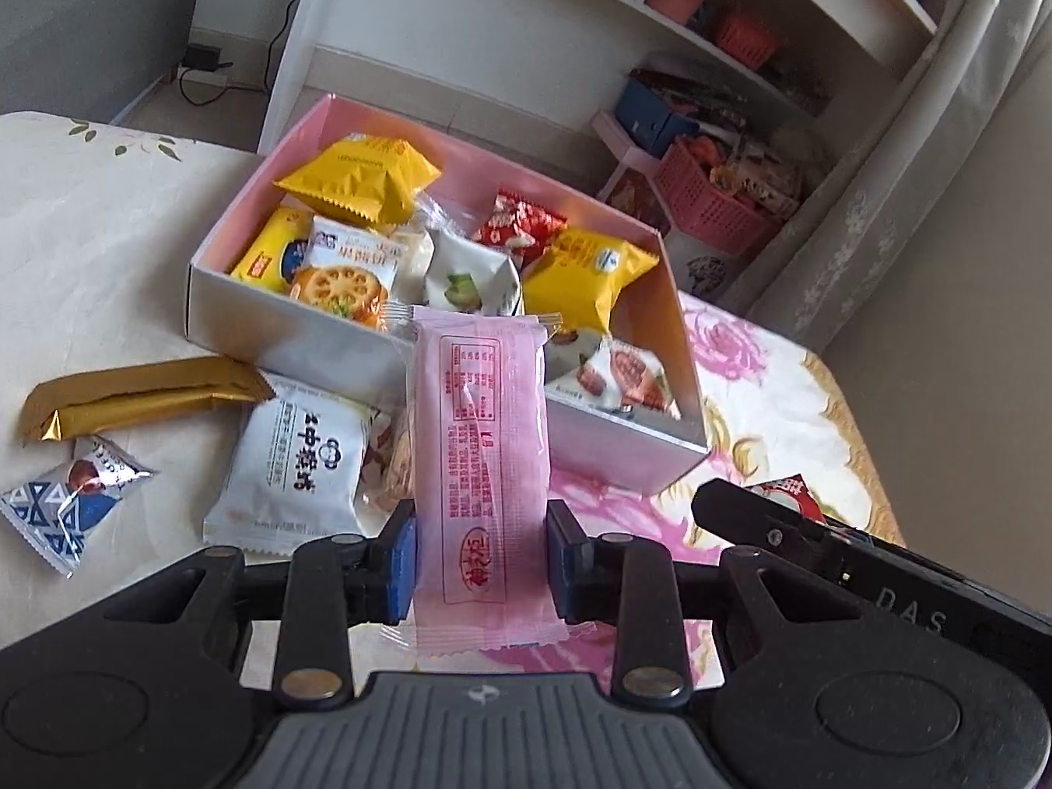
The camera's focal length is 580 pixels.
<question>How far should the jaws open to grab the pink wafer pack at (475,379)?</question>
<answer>Roughly 1.3 inches.</answer>
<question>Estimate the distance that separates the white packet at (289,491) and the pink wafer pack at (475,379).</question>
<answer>Roughly 3.7 inches.</answer>
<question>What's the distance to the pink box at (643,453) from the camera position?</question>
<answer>Roughly 10.1 inches.</answer>
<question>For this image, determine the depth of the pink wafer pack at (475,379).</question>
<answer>Roughly 5.7 inches.</answer>
